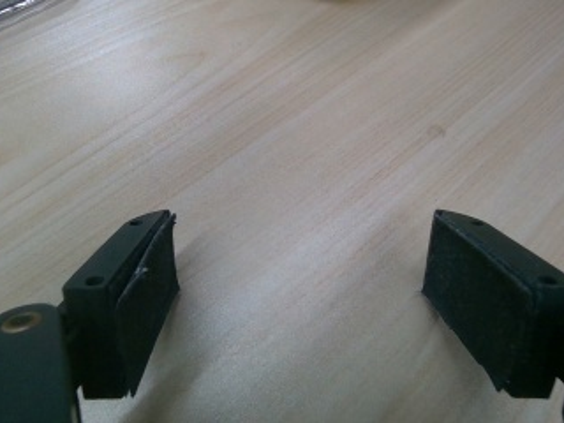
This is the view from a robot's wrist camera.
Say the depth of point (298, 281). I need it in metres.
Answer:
0.107 metres
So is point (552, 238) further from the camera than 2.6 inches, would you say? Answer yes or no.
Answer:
yes
